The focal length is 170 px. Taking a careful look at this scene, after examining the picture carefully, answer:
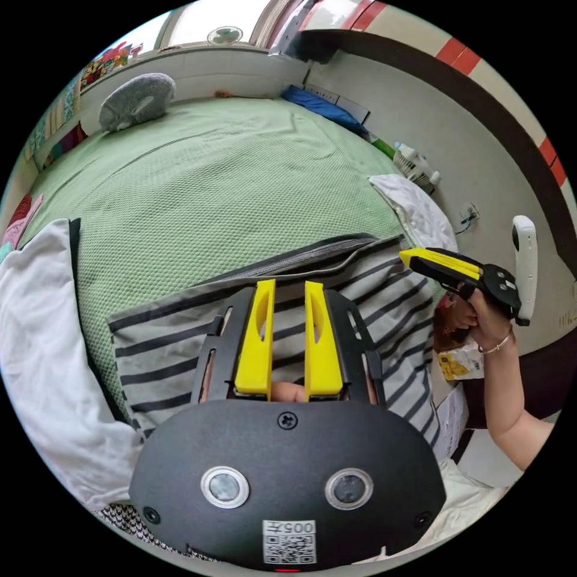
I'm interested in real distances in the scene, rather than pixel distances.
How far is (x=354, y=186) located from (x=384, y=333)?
41.6 cm

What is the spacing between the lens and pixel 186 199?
0.861 ft

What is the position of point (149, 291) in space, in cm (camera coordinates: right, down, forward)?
(-20.9, -0.3, 19.8)

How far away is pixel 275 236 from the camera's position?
0.283 meters

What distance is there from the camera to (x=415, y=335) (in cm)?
27.5

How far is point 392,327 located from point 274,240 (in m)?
0.256

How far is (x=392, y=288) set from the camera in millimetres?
276

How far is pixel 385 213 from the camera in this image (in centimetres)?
41.5

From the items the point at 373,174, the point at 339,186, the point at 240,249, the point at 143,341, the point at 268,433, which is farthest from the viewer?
the point at 373,174

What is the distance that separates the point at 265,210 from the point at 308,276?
163 millimetres

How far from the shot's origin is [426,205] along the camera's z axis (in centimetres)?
48.4

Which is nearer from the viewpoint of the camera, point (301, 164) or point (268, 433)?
point (268, 433)

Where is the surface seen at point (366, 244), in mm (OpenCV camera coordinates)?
(129, -82, 264)

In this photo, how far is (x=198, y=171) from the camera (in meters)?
0.290

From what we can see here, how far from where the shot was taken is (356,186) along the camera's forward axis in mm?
417

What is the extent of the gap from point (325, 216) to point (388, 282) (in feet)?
0.605

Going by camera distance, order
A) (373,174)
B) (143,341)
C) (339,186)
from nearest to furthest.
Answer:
(143,341) < (339,186) < (373,174)

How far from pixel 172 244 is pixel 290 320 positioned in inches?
8.83

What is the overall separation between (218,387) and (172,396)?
0.188 m

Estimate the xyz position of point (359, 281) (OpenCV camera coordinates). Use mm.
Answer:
(112, -19, 262)

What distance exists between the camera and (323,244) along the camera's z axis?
0.806 ft

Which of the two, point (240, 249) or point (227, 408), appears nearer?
point (227, 408)

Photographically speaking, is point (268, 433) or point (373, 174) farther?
point (373, 174)
